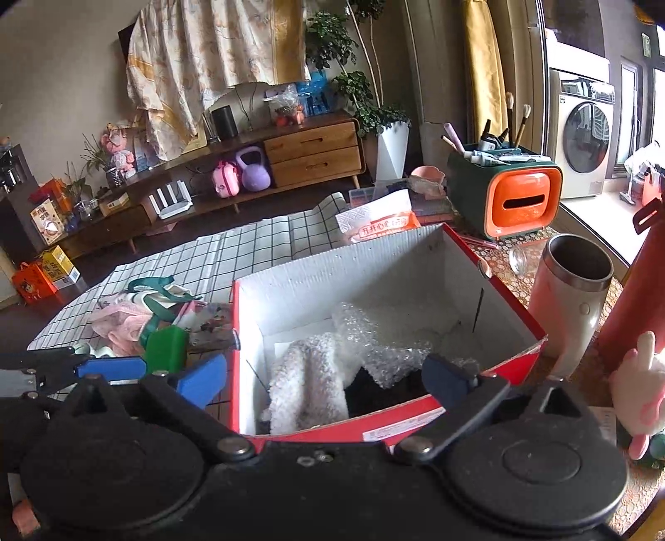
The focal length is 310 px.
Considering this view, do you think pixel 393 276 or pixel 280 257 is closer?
pixel 393 276

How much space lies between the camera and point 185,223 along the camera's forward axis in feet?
6.480

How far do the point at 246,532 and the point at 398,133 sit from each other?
184.0 cm

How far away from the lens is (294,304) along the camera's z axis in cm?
40.6

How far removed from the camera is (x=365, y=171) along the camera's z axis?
1819mm

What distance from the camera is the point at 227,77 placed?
1.411 m

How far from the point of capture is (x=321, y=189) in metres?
1.863

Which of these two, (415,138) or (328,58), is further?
(415,138)

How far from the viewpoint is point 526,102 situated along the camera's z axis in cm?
112.9

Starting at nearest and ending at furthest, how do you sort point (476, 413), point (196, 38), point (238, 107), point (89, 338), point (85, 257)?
point (476, 413)
point (89, 338)
point (196, 38)
point (238, 107)
point (85, 257)

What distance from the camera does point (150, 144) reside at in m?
1.658

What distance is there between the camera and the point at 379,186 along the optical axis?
62.4 centimetres

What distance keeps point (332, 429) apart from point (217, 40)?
190.3cm

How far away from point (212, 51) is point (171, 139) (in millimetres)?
612

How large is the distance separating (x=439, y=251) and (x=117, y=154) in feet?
7.012

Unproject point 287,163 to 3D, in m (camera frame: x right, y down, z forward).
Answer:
(-0.215, -0.663, 1.620)

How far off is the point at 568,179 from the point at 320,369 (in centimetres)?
198.8

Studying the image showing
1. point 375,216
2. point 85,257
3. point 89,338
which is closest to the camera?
point 375,216

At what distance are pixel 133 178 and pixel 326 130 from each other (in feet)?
4.193

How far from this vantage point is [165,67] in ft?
4.328

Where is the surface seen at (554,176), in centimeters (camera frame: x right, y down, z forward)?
(39.8, -18.6, 40.8)

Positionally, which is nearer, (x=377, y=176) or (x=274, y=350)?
(x=274, y=350)

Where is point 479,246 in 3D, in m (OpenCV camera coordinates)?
(0.266, -0.063, 0.493)
